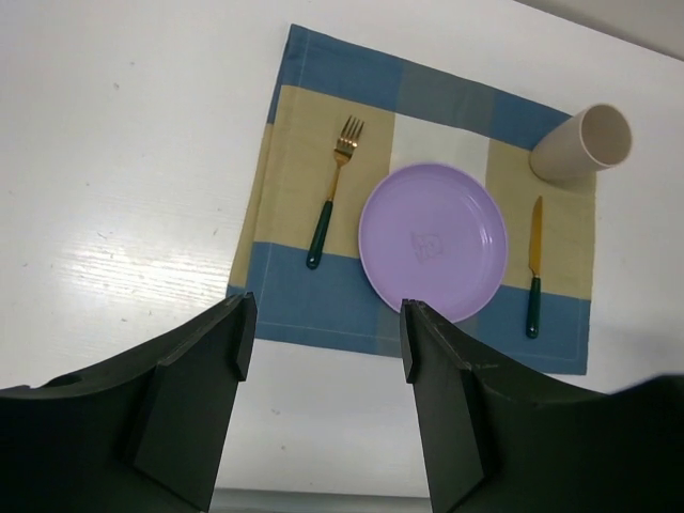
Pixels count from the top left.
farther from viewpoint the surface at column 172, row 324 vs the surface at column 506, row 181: the surface at column 506, row 181
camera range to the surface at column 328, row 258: 19.6 inches
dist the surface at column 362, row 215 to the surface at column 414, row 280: 4.1 inches
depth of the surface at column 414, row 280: 20.5 inches
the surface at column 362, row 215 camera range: 19.4 inches
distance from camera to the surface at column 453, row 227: 21.2 inches
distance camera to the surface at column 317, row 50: 20.6 inches
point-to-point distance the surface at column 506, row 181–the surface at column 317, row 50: 11.9 inches
